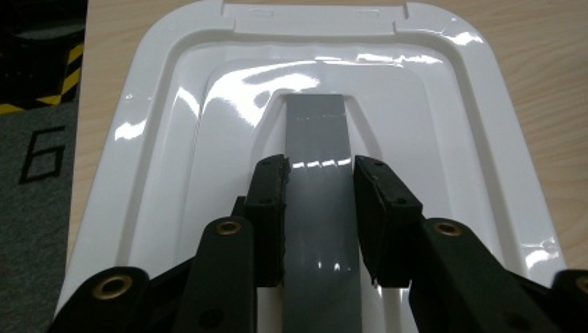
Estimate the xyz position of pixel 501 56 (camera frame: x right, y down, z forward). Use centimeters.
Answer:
(18.5, -9.9, 26.7)

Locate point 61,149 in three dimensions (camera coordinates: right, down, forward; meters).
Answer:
(-0.749, -0.057, 0.962)

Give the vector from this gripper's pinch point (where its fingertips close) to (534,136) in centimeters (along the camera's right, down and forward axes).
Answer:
(16.4, -2.9, 10.2)

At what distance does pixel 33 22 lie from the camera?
1.26m

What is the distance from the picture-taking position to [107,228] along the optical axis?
0.309 feet

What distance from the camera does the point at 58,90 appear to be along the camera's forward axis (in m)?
1.10

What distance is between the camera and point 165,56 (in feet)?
0.46

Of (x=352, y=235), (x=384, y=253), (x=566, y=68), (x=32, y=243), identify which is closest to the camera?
(x=384, y=253)

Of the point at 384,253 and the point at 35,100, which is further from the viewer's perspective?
the point at 35,100

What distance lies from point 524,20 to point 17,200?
1.20 meters

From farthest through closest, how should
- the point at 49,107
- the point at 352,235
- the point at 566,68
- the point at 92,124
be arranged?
the point at 49,107 → the point at 566,68 → the point at 92,124 → the point at 352,235

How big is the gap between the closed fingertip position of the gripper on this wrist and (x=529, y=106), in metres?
0.22

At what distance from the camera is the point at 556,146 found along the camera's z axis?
21.2 cm

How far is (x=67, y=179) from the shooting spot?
35.45 inches

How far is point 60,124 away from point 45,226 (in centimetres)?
38.6

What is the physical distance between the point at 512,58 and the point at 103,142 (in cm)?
34.0

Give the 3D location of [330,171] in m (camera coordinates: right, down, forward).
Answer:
(0.013, 0.002, 0.105)

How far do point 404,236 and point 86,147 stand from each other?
0.21 m

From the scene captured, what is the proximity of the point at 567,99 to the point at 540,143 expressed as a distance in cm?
6.4

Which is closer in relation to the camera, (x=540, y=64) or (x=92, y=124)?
(x=92, y=124)

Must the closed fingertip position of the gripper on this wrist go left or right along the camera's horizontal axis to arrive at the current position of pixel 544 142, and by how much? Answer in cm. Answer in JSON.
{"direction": "right", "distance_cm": 16.9}

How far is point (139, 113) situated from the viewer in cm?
11.9

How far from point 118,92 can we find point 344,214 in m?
0.21

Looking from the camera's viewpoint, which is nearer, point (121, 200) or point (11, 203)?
point (121, 200)

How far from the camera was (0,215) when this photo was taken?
2.750 feet

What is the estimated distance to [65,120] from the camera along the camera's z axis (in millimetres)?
1030

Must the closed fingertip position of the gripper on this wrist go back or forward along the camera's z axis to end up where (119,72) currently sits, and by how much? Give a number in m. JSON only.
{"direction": "forward", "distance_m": 0.128}
